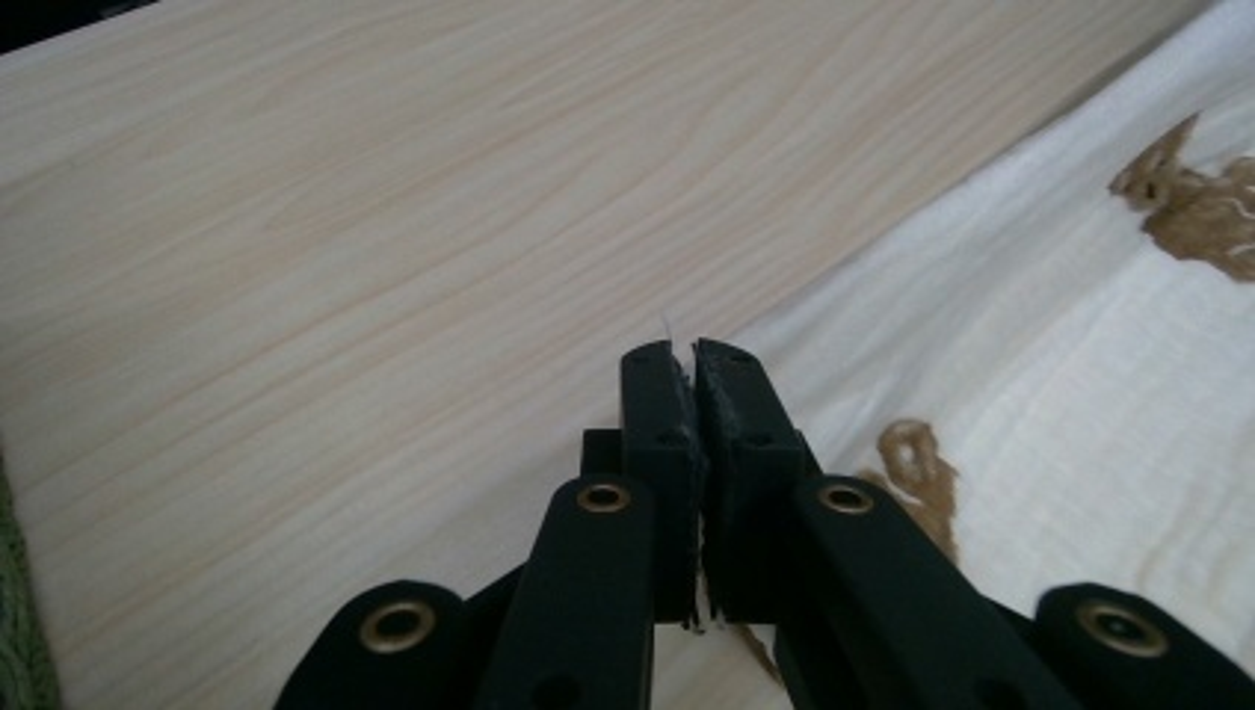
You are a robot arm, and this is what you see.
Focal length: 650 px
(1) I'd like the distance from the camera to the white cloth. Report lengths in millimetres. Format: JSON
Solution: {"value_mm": 179}
